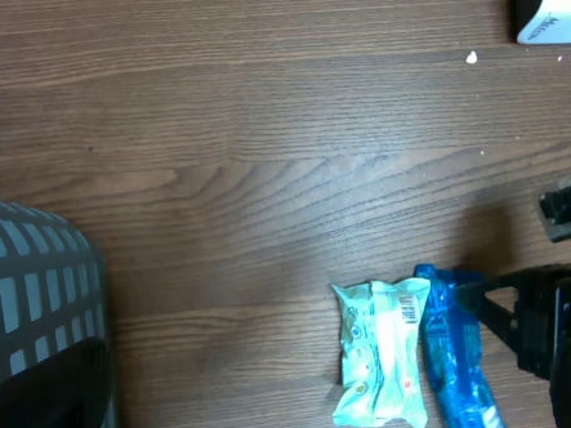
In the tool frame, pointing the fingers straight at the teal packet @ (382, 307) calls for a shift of 4.8 centimetres to the right and 15.4 centimetres down.
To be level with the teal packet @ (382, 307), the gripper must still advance 21.2 centimetres.
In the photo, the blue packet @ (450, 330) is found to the right of the gripper.
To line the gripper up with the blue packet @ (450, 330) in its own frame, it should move 10.6 centimetres to the right and 17.3 centimetres down.
